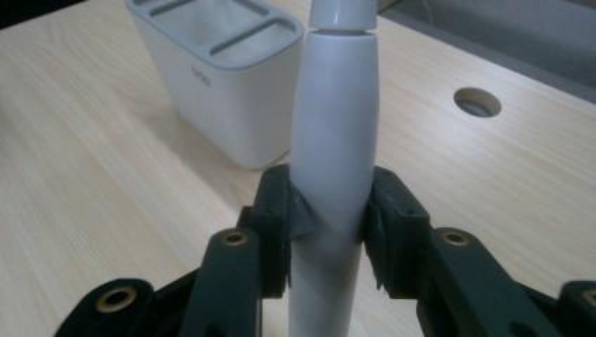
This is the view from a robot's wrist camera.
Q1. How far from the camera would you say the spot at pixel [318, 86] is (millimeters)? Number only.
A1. 77

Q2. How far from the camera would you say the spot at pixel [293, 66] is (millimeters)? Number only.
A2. 215

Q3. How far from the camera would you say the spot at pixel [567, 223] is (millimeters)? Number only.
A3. 251

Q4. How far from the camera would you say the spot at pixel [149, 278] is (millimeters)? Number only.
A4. 225

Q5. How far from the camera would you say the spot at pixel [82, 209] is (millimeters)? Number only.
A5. 258

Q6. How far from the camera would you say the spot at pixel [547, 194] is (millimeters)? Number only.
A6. 269

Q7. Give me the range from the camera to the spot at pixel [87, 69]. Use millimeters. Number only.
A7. 369

